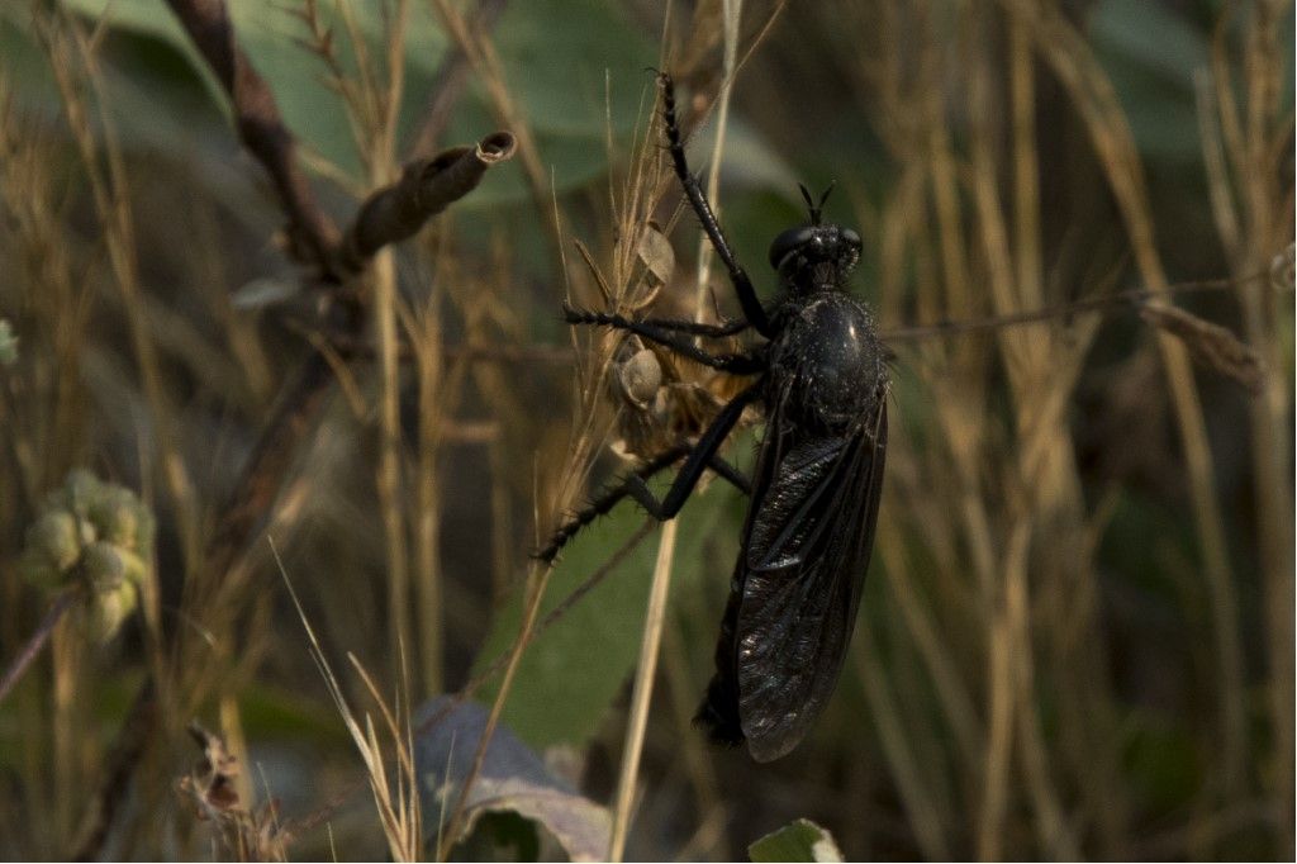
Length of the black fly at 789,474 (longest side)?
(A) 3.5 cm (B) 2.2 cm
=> A
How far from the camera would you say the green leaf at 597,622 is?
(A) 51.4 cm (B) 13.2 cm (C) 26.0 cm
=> B
